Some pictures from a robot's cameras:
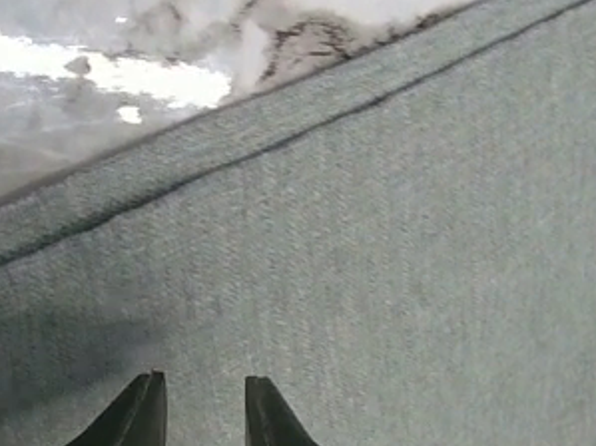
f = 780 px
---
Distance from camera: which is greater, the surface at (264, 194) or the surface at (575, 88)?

The surface at (575, 88)

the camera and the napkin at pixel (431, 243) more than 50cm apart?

No

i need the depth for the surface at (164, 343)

Approx. 15.8cm

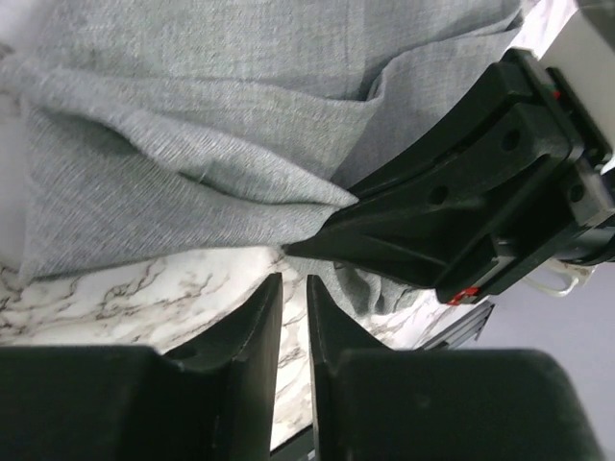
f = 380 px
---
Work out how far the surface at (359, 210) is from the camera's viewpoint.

Approx. 16.8cm

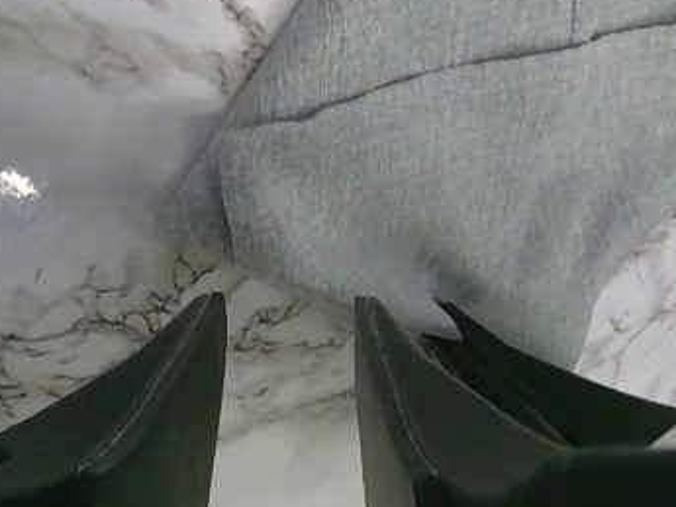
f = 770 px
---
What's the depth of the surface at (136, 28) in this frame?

Approx. 17.1cm

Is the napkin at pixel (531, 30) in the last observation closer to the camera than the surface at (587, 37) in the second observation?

No

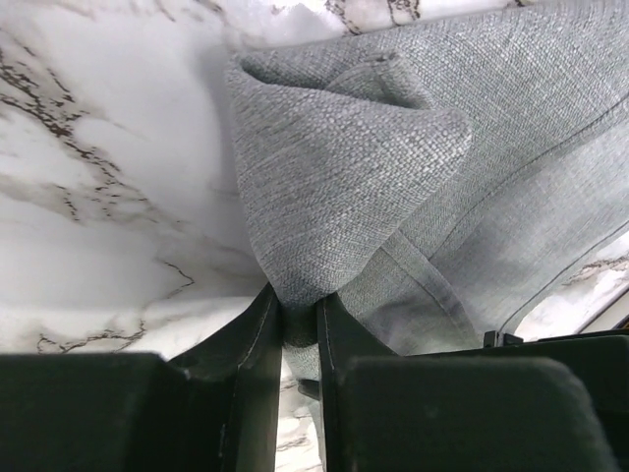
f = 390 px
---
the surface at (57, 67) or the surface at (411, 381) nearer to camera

The surface at (411, 381)

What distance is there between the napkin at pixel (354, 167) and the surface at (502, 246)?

Approx. 14.0cm

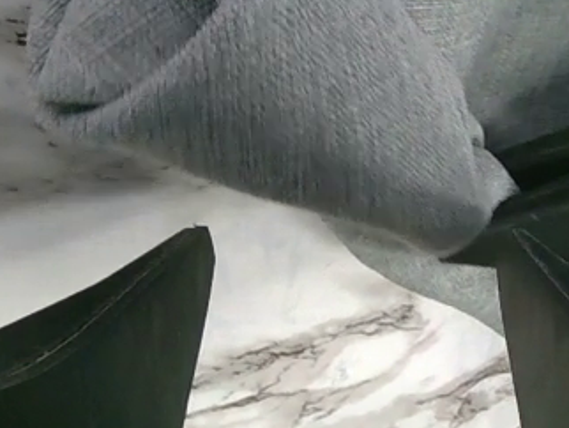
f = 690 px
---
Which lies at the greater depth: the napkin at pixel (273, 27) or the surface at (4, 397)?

The napkin at pixel (273, 27)

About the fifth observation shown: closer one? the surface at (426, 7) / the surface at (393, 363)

The surface at (426, 7)

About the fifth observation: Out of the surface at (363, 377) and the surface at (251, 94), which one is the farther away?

The surface at (363, 377)

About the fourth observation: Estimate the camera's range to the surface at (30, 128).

Approx. 8.3cm

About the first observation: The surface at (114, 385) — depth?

Approx. 15.2cm

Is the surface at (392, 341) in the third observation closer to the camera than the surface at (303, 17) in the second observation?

Yes

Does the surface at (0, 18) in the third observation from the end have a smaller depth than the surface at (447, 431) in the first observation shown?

Yes

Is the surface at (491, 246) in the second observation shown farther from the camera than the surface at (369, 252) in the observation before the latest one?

Yes

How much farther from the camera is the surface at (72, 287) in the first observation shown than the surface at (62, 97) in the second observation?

4.3cm

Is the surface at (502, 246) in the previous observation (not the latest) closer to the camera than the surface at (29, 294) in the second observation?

No

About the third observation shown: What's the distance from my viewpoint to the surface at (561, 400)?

Approx. 22.0cm

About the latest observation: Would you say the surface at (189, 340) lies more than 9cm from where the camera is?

Yes

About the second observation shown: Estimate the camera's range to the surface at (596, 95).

Approx. 12.8cm

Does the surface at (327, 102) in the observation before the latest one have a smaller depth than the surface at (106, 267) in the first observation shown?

Yes

